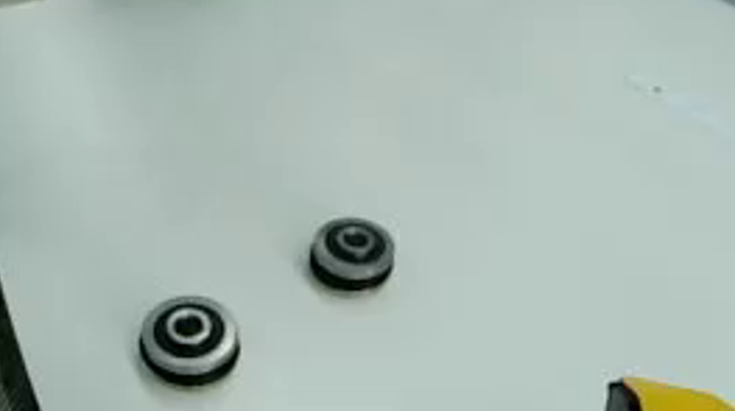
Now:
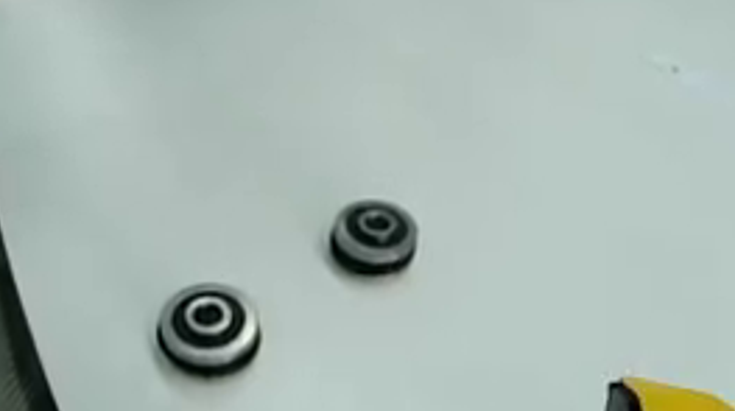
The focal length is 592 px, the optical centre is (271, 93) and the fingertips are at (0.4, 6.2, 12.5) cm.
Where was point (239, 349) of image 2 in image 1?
[218, 359]
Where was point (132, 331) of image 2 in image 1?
[115, 341]
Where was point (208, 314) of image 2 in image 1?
[188, 325]
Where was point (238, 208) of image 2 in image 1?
[219, 224]
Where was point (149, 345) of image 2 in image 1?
[131, 355]
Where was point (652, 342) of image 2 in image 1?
[639, 350]
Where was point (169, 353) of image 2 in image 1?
[150, 363]
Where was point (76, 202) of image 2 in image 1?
[62, 218]
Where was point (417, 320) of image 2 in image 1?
[397, 334]
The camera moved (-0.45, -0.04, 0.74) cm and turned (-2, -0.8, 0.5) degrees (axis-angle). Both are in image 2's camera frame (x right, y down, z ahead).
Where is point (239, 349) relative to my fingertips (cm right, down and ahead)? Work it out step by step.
In image 1: (218, 359)
Lens distortion: too large to triangulate
Depth ≈ 22.3 cm
Right of the camera ≈ -1.3 cm
Down from the camera ≈ 10.3 cm
From the fingertips = (right, down, depth) − fingertips = (-1.3, 10.3, 22.3) − (0.4, 6.2, 12.5) = (-1.7, 4.1, 9.8) cm
Between the fingers? no
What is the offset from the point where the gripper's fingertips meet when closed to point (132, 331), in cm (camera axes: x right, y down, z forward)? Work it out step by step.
In image 1: (115, 341)
Lens distortion: too large to triangulate
Depth ≈ 24.4 cm
Right of the camera ≈ -6.2 cm
Down from the camera ≈ 10.6 cm
From the fingertips = (right, down, depth) − fingertips = (-6.2, 10.6, 24.4) − (0.4, 6.2, 12.5) = (-6.6, 4.4, 11.9) cm
Between the fingers? no
